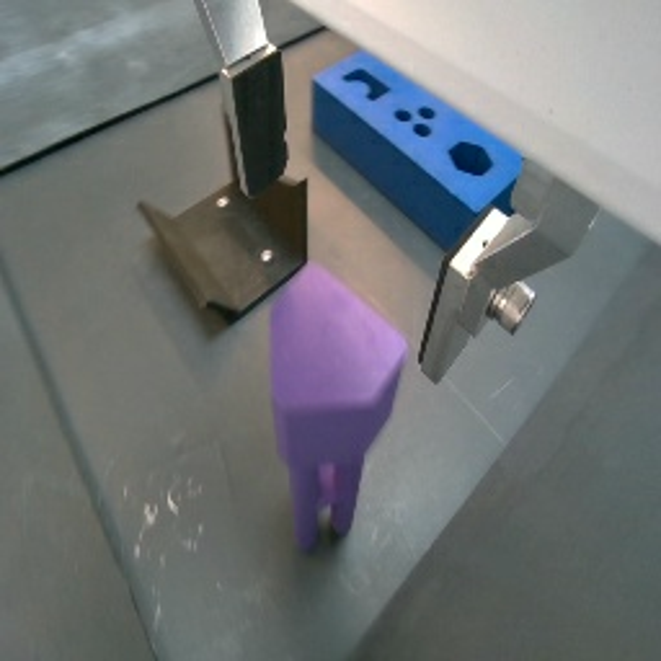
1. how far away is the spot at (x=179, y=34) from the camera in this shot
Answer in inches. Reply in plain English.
The depth of the spot at (x=179, y=34) is 20.4 inches.
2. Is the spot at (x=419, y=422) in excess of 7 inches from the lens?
yes
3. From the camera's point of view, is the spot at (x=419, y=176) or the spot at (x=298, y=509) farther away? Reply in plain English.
Looking at the spot at (x=298, y=509) and the spot at (x=419, y=176), the one further back is the spot at (x=419, y=176).
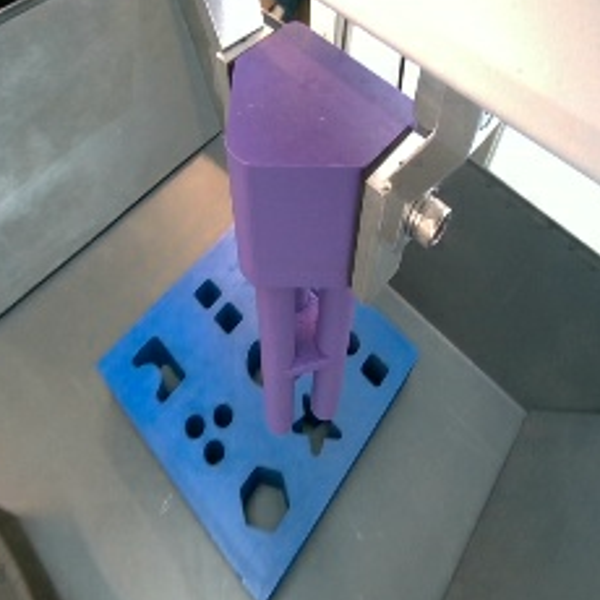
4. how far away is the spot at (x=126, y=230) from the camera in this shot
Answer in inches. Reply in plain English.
The depth of the spot at (x=126, y=230) is 20.6 inches.
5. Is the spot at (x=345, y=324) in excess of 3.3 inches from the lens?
yes
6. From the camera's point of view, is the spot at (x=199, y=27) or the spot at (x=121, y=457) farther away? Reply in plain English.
Looking at the spot at (x=121, y=457) and the spot at (x=199, y=27), the one further back is the spot at (x=199, y=27).
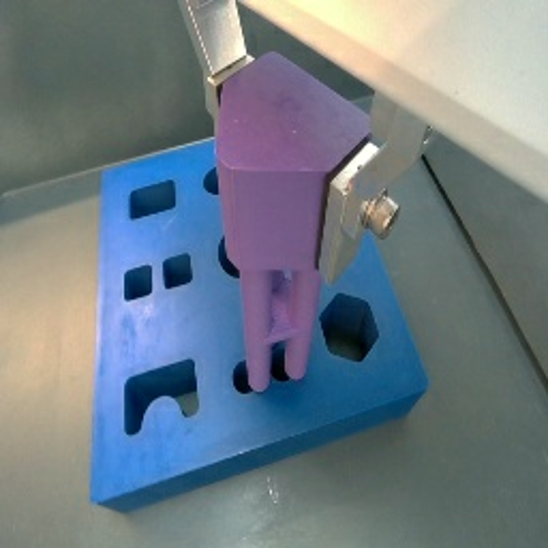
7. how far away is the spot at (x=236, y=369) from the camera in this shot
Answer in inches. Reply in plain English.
The depth of the spot at (x=236, y=369) is 9.5 inches.
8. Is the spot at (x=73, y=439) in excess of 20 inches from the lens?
no
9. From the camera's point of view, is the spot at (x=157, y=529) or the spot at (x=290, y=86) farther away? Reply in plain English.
Looking at the spot at (x=290, y=86) and the spot at (x=157, y=529), the one further back is the spot at (x=157, y=529).
